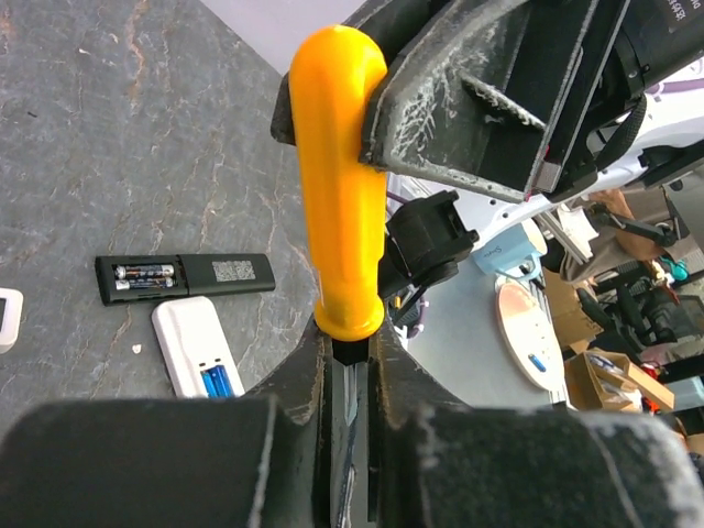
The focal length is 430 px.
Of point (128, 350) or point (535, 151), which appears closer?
point (535, 151)

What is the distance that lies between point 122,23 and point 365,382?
49.8 cm

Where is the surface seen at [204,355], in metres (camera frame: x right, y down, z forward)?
(-0.116, 0.068, 0.324)

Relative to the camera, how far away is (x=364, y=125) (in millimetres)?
76

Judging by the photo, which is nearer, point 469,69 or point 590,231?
point 469,69

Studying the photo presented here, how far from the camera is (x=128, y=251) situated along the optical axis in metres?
0.34

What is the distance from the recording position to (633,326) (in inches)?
134.20

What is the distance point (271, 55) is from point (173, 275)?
429 millimetres

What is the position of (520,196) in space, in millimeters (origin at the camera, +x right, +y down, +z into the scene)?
(47, -20, 126)

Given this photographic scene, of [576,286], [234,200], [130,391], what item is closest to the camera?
[130,391]

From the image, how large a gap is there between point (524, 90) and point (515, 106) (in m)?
0.02

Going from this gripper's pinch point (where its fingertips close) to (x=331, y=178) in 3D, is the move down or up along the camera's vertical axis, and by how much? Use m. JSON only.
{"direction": "up", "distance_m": 0.036}

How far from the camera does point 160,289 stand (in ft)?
1.09

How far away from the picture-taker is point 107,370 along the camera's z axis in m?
0.29

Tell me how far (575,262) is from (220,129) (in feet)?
4.58

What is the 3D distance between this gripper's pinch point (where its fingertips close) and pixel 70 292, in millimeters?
247

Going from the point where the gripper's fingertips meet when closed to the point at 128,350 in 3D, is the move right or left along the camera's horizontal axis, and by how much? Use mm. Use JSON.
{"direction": "left", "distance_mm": 163}

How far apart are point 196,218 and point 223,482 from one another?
398 millimetres

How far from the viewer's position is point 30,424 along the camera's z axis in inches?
1.28

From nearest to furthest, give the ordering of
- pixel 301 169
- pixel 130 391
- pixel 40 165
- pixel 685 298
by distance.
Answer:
pixel 301 169
pixel 130 391
pixel 40 165
pixel 685 298

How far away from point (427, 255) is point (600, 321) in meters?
2.65

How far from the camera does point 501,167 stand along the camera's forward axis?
12.8 centimetres

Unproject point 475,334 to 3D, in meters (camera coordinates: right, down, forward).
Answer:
(0.185, 0.111, 0.682)

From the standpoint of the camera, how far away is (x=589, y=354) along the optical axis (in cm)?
224.9

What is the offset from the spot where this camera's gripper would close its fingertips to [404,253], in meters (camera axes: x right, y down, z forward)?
(0.050, -0.031, 0.302)

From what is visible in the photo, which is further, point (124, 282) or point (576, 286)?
point (576, 286)

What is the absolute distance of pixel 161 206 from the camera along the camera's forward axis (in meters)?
0.38
